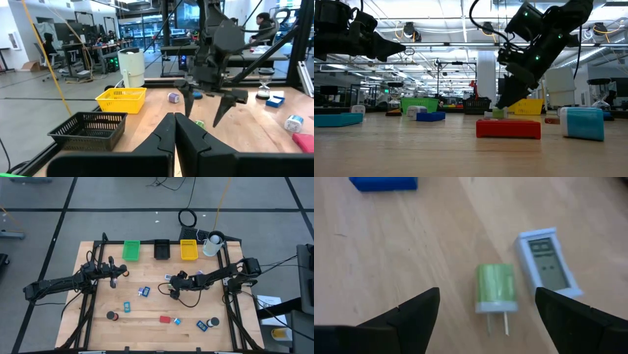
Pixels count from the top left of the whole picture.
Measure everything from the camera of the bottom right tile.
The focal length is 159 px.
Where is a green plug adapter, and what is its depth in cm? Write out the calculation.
Pixel: (495, 288)
Opposite edges: (476, 297), (516, 299)
Apparent span = sqrt((516 - 476)**2 + (299 - 297)**2) = 40 px
True span ~ 2.8 cm
Depth = focal length * true span / apparent span = 159 * 2.8 / 40 = 11.1 cm
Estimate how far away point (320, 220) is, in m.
0.16
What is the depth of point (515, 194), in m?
0.17
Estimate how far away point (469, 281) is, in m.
0.14
